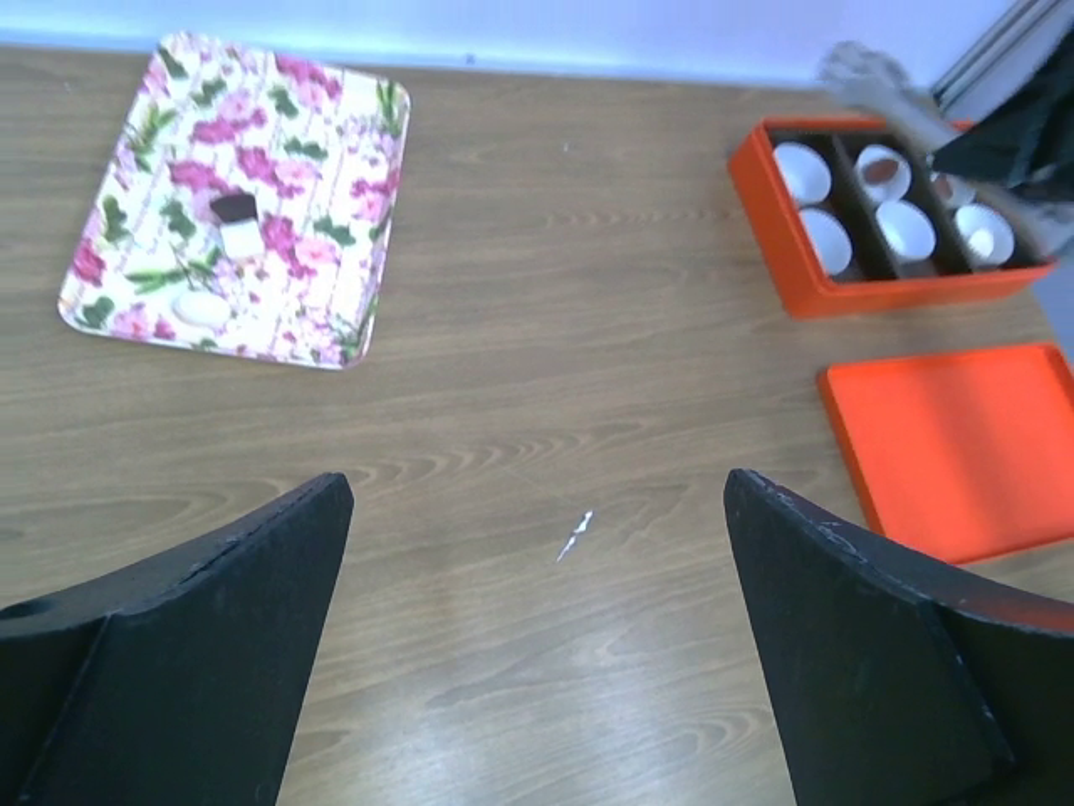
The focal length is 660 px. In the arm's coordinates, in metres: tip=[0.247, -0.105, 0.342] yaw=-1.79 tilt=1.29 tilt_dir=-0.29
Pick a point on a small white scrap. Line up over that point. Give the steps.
Small white scrap: pixel (583, 524)
Where the gripper would land: (421, 618)
Gap right in the image ~ 0.118 m
Gap up in the image ~ 0.071 m
Image right, in the arm's axes = (cos(yaw), sin(yaw)) = (cos(-1.79), sin(-1.79)) = (-0.217, -0.976)
Image up, in the arm's axes = (-sin(yaw), cos(yaw)) = (0.976, -0.217)
Move = gap right * image right + gap up * image up = 0.118 * (-0.217, -0.976) + 0.071 * (0.976, -0.217) = (0.044, -0.131) m
New position = tip + move = (0.247, -0.105) + (0.044, -0.131) = (0.291, -0.236) m
Distance to move = sqrt(0.044**2 + (-0.131)**2) = 0.138 m
Lined up already (within 0.02 m)? 0.138 >= 0.02, so no
